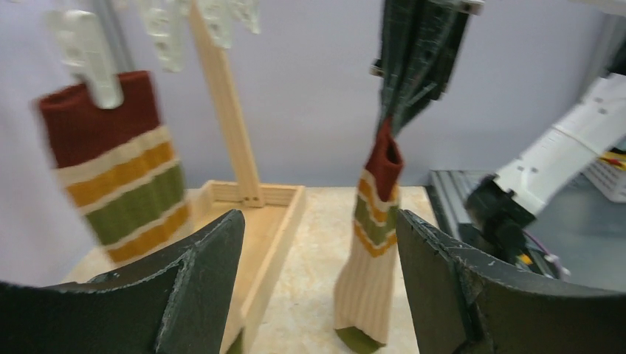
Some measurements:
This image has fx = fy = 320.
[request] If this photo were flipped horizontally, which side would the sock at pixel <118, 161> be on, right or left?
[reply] Right.
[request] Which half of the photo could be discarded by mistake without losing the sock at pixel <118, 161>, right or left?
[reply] Right.
